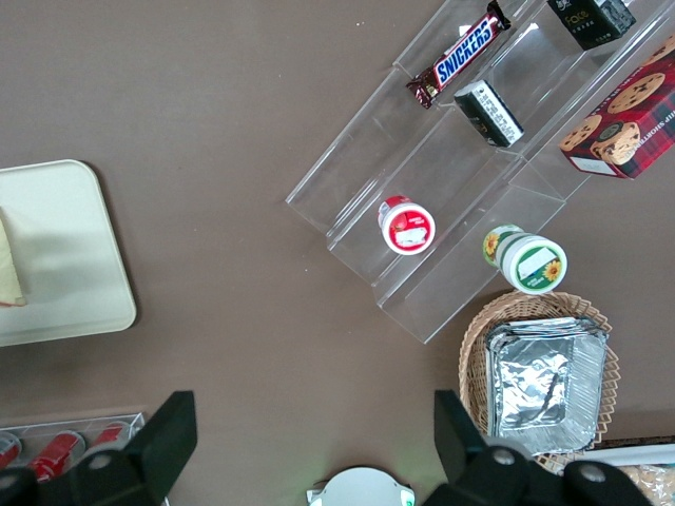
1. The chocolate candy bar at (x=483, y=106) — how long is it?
7.3 cm
